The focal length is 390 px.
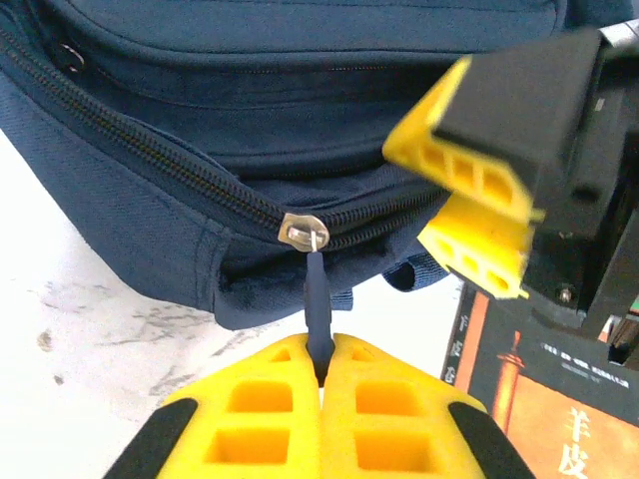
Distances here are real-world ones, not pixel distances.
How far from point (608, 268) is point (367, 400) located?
0.245 ft

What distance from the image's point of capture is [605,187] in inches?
3.61

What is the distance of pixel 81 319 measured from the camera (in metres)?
0.154

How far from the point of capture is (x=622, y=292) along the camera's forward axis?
0.103 metres

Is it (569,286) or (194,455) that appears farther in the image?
(569,286)

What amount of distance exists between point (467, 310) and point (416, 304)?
2.7 cm

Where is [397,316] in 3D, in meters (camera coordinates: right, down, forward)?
(0.041, 0.041, 0.200)

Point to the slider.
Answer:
(304, 232)

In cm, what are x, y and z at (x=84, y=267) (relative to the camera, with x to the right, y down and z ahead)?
(-9.6, 1.2, 15.9)

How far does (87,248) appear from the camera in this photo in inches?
6.36

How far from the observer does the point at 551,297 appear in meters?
0.120

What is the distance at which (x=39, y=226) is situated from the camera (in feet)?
0.517

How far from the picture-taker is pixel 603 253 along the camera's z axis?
10.3 centimetres

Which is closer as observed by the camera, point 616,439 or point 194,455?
point 194,455

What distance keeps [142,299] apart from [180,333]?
0.021 metres

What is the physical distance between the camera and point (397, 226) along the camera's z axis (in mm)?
128

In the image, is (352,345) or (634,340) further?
(634,340)

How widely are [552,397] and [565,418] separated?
1.2cm
